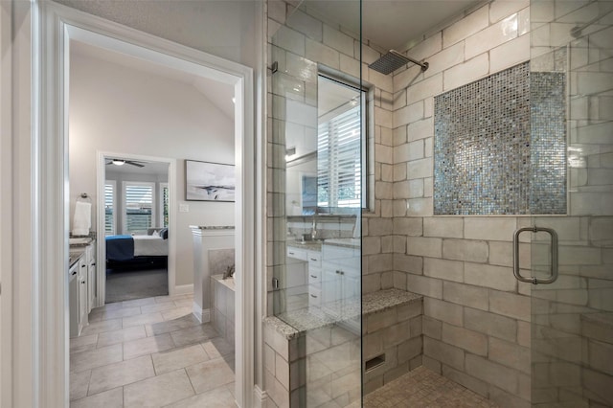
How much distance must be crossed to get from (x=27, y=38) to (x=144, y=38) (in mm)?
502

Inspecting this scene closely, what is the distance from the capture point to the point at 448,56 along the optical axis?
222cm

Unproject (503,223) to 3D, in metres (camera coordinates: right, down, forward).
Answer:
(1.37, 0.14, 1.89)

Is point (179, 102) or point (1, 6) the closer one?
point (1, 6)

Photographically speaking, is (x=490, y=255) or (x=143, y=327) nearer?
(x=490, y=255)

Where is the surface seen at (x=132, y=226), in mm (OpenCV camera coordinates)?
(-5423, 702, 8461)

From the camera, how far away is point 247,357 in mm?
1825

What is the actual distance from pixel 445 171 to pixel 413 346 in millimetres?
1478

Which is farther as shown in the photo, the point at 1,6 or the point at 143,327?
the point at 143,327

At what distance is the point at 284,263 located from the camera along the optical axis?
1775 mm

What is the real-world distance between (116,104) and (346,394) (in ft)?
14.9

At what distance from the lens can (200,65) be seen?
5.67 feet

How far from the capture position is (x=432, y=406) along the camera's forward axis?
1.87m

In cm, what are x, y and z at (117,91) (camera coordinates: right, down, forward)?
(-271, -162, 389)

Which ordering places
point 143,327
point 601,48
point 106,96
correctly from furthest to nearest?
1. point 106,96
2. point 143,327
3. point 601,48

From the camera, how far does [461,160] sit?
2125 millimetres

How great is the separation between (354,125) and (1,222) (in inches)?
65.8

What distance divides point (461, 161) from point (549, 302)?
44.6 inches

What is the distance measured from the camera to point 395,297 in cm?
234

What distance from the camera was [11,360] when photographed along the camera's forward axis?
122 centimetres

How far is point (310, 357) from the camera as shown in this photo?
5.07ft

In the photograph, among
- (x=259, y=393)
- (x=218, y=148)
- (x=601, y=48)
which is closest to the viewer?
(x=601, y=48)

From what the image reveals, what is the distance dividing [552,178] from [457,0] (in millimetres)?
1548
